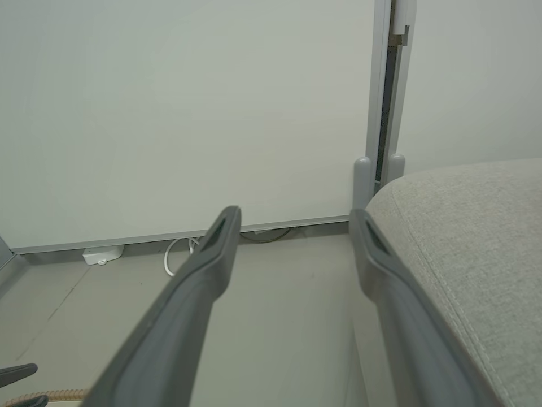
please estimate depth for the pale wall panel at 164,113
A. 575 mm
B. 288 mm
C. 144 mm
A. 575 mm
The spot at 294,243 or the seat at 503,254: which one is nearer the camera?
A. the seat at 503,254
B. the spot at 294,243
A. the seat at 503,254
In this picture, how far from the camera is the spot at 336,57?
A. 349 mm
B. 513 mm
B. 513 mm
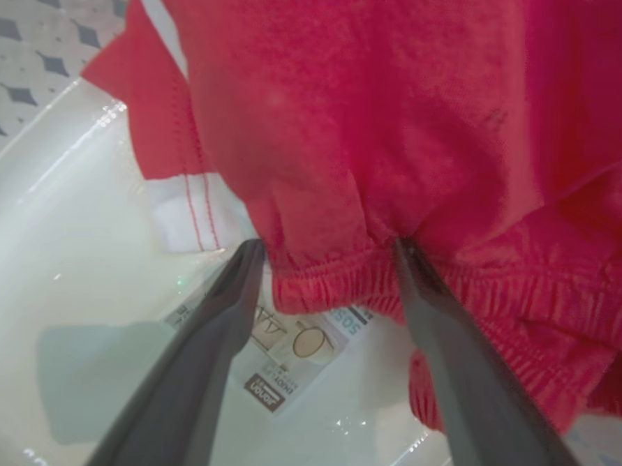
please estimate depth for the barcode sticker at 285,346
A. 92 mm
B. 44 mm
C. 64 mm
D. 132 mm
D. 132 mm
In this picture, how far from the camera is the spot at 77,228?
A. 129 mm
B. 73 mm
A. 129 mm
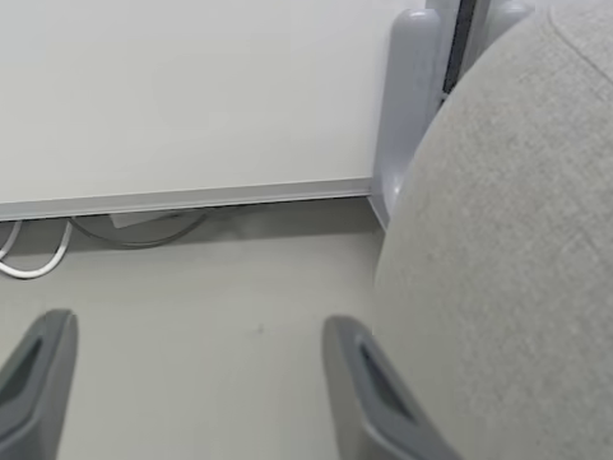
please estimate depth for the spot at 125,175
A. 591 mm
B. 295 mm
A. 591 mm
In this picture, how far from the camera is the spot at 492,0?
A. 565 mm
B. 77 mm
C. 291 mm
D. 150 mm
A. 565 mm
